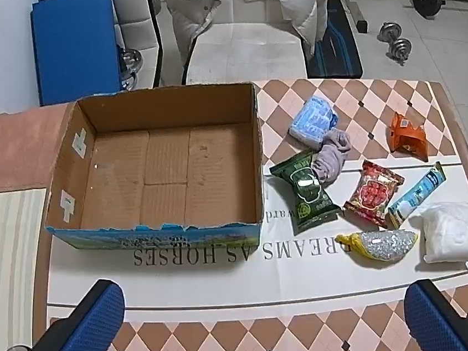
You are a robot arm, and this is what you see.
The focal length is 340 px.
Q1. If a sideways scanning beam hits the green pouch at <306, 191> after the orange pack at <409, 137>, is it travelling toward the left or right?
(a) right
(b) left
A1. b

Q2. If the aim is to nudge the blue pack at <312, 119> so it ends up further from the blue-white tube, should the gripper contact the blue pack at <312, 119> on its right or left side from the camera's perspective?
(a) right
(b) left
A2. a

Q3. If you subtract the horizontal image position of the blue-white tube from that of the blue pack at <312, 119>, measured from the left edge, is the result positive?
(a) yes
(b) no
A3. b

Q4. Say someone nudges the orange pack at <409, 137> straight toward the middle of the picture. Would it slide left or right?
(a) left
(b) right
A4. a

